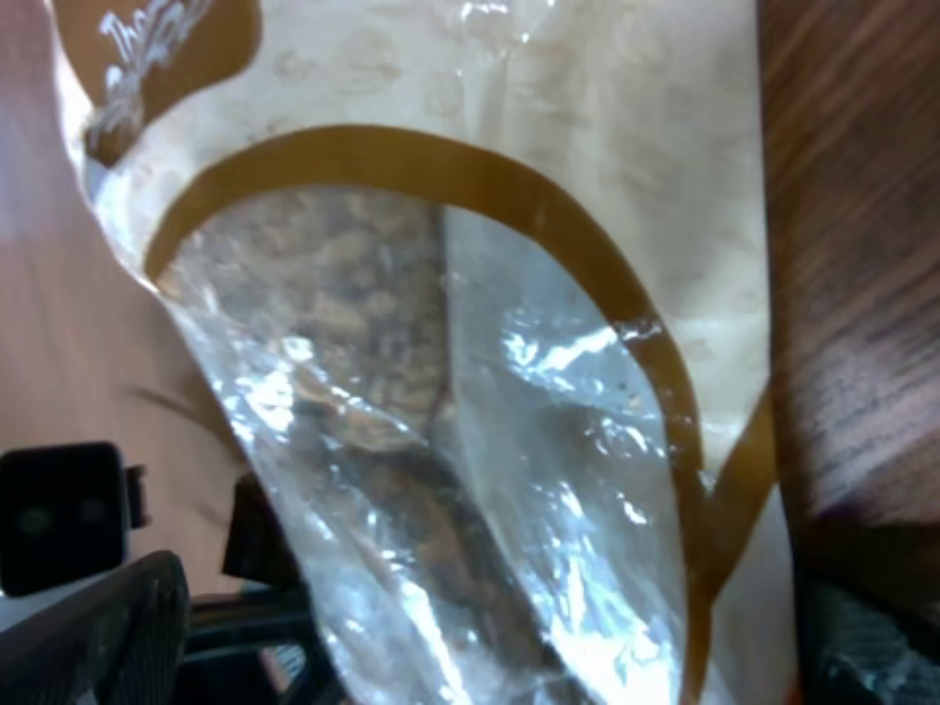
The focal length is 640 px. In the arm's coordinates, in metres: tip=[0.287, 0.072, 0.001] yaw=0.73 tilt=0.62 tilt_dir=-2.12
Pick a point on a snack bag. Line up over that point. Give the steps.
Snack bag: pixel (425, 188)
Going straight down, the gripper lands at: (570, 484)
Gap right in the image ≈ -0.015 m
Gap up in the image ≈ 0.055 m
Image right, in the arm's axes = (cos(yaw), sin(yaw)) = (cos(0.73), sin(0.73)) = (0.745, 0.667)
Image up, in the arm's axes = (-sin(yaw), cos(yaw)) = (-0.667, 0.745)
Move = gap right * image right + gap up * image up = -0.015 * (0.745, 0.667) + 0.055 * (-0.667, 0.745) = (-0.048, 0.031) m
Target = tip + move = (0.287, 0.072) + (-0.048, 0.031) = (0.239, 0.103) m
Distance to move = sqrt((-0.048)^2 + 0.031^2) = 0.057 m
Already lined up (within 0.02 m)? 0.057 >= 0.02, so no
